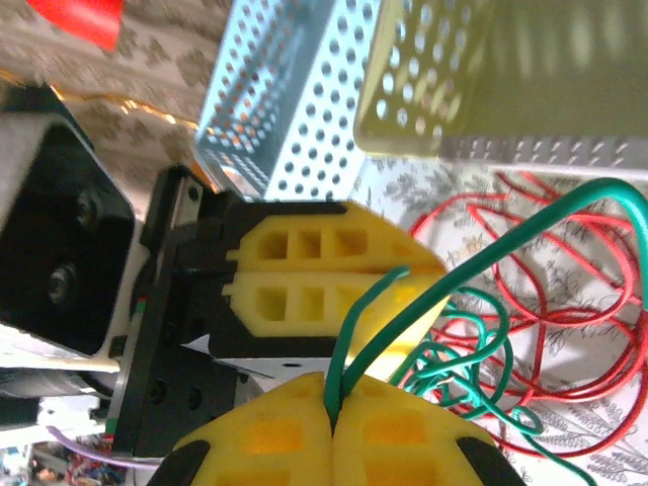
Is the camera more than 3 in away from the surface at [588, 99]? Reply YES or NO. YES
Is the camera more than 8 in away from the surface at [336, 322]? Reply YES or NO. NO
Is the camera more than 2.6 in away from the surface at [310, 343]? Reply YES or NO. YES
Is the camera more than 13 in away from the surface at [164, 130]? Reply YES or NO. YES
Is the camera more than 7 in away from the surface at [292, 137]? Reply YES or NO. YES
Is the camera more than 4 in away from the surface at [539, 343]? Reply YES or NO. YES
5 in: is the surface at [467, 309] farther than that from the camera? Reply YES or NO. YES
